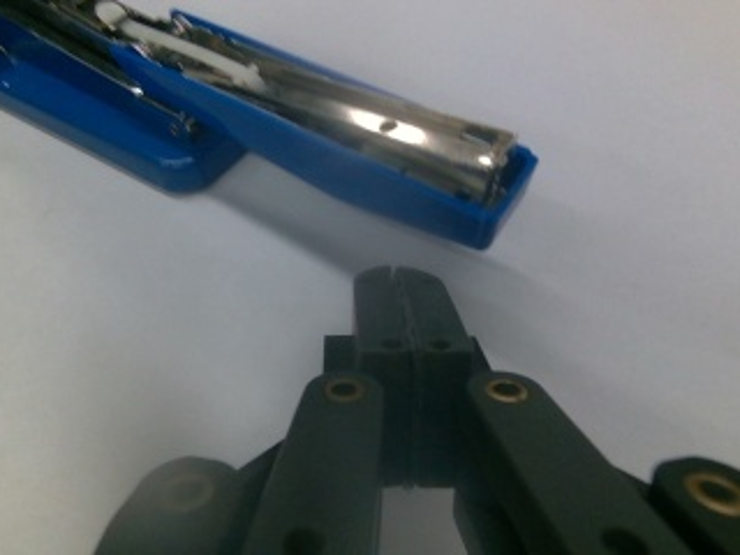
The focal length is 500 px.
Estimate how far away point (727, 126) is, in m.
0.170
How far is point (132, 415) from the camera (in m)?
0.113
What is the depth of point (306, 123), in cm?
11.8
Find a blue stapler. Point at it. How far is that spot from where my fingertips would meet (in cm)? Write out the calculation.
Where the fingertips would meet: pixel (388, 306), depth ≈ 11.2 cm
Blue stapler: pixel (167, 93), depth ≈ 13.7 cm
Forward = object depth − fingertip depth = 13.7 − 11.2 = 2.5 cm
Right of the fingertips ≈ -5.8 cm
Down from the fingertips ≈ -5.6 cm
Distance = √(forward² + right² + down²) = √(2.5² + (-5.8)² + (-5.6)²) = 8.4 cm
